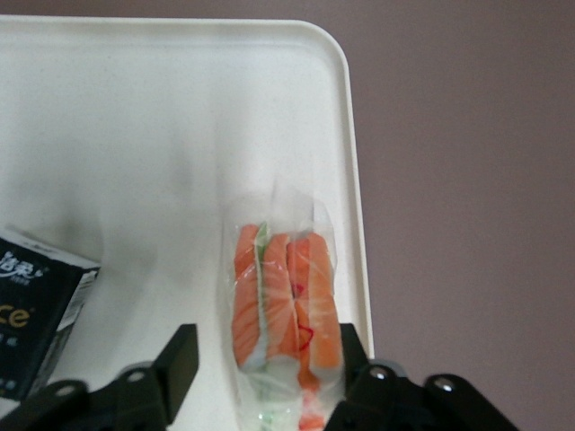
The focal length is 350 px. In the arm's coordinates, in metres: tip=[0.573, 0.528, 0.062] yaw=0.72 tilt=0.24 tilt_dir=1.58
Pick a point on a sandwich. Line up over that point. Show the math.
Sandwich: pixel (283, 310)
Where the gripper would land: (269, 334)
Error right in the picture ≈ 0.006 m
Error up in the picture ≈ 0.012 m
Picture right, in the arm's axes = (cos(yaw), sin(yaw)) = (cos(0.72), sin(0.72)) = (0.752, 0.659)
Picture up, in the arm's axes = (-sin(yaw), cos(yaw)) = (-0.659, 0.752)
Move = error right · picture right + error up · picture up = 0.006 · (0.752, 0.659) + 0.012 · (-0.659, 0.752) = (-0.003, 0.013) m
Goal = tip + move = (0.573, 0.528) + (-0.003, 0.013) = (0.570, 0.541) m
Distance to move = √((-0.003)² + 0.013²) = 0.013 m
Lined up already (within 0.02 m)? 0.013 < 0.02, so yes
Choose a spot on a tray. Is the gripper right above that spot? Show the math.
Tray: pixel (346, 135)
Where the gripper would land: (269, 334)
Error right in the picture ≈ 0.059 m
Error up in the picture ≈ 0.110 m
Picture right, in the arm's axes = (cos(yaw), sin(yaw)) = (cos(0.72), sin(0.72)) = (0.752, 0.659)
Picture up, in the arm's axes = (-sin(yaw), cos(yaw)) = (-0.659, 0.752)
Move = error right · picture right + error up · picture up = 0.059 · (0.752, 0.659) + 0.110 · (-0.659, 0.752) = (-0.028, 0.122) m
Goal = tip + move = (0.573, 0.528) + (-0.028, 0.122) = (0.545, 0.650) m
Distance to move = √((-0.028)² + 0.122²) = 0.125 m
Lined up (within 0.02 m)? 0.125 ≥ 0.02, so no
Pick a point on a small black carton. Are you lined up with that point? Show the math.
Small black carton: pixel (36, 310)
Where the gripper would land: (269, 334)
Error right in the picture ≈ -0.113 m
Error up in the picture ≈ 0.010 m
Picture right, in the arm's axes = (cos(yaw), sin(yaw)) = (cos(0.72), sin(0.72)) = (0.752, 0.659)
Picture up, in the arm's axes = (-sin(yaw), cos(yaw)) = (-0.659, 0.752)
Move = error right · picture right + error up · picture up = -0.113 · (0.752, 0.659) + 0.010 · (-0.659, 0.752) = (-0.092, -0.067) m
Goal = tip + move = (0.573, 0.528) + (-0.092, -0.067) = (0.481, 0.461) m
Distance to move = √((-0.092)² + (-0.067)²) = 0.114 m
Lined up (within 0.02 m)? 0.114 ≥ 0.02, so no
